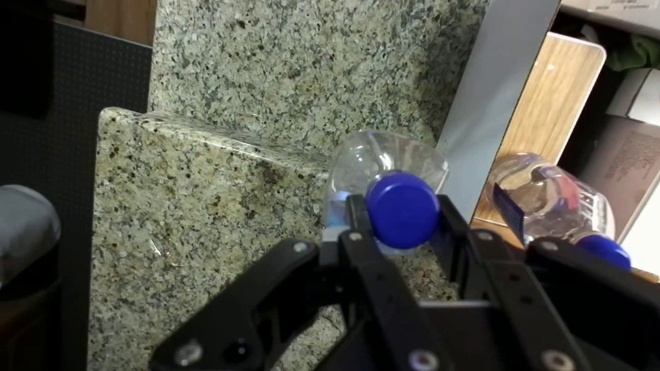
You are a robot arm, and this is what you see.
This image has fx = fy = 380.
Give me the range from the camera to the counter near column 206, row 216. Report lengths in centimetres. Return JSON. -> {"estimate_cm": 52.9}
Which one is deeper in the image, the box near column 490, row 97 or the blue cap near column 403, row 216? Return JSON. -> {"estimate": "box"}
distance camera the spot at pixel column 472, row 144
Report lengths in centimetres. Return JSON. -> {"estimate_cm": 39.7}
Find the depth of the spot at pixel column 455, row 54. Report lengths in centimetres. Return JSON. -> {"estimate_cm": 54.0}
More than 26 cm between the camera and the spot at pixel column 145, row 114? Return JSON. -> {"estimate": true}
